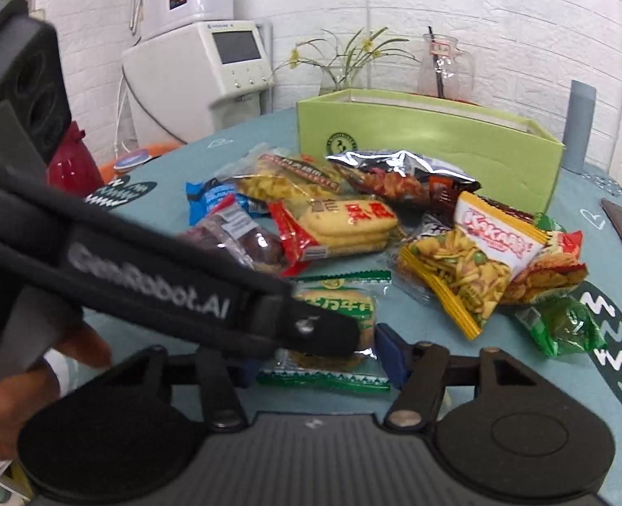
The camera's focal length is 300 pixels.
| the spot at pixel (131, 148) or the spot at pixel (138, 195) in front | the spot at pixel (138, 195) |
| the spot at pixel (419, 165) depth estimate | 21.7 cm |
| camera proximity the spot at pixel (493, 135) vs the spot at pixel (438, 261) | the spot at pixel (438, 261) |
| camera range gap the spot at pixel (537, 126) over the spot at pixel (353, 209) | 5.1 cm |
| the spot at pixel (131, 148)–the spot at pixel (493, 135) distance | 111.3 cm |
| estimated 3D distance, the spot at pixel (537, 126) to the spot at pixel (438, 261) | 29.1 cm |
